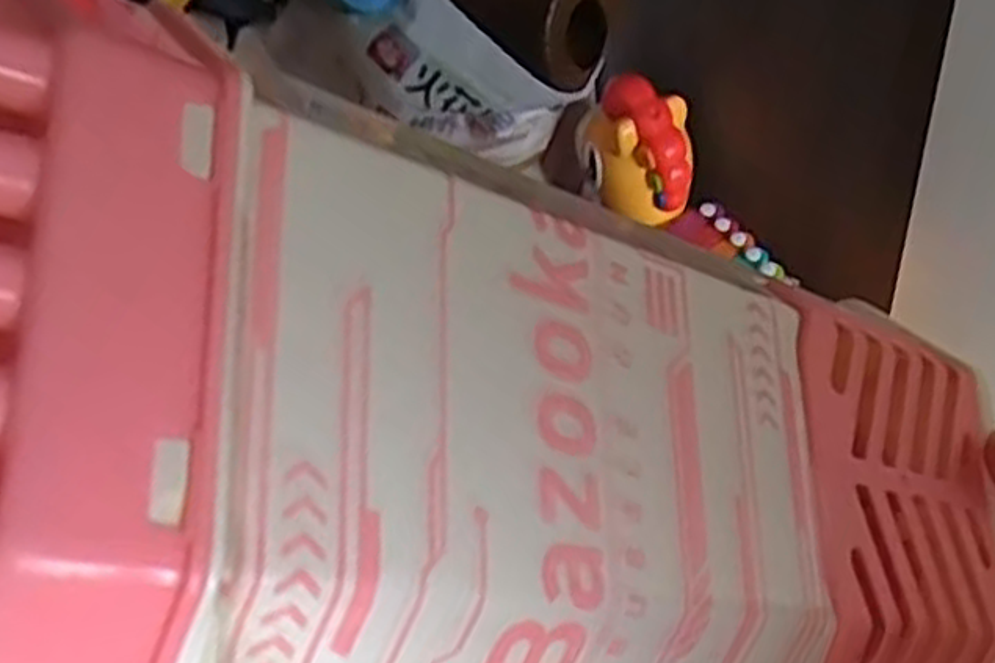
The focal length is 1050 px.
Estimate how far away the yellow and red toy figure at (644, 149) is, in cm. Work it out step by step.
Opposite edges: (638, 74), (638, 221)
True span ≈ 10.4 cm
Span in the image = 221 - 74 = 147 px
Distance = focal length * true span / span in the image = 1050 * 10.4 / 147 = 74.3 cm
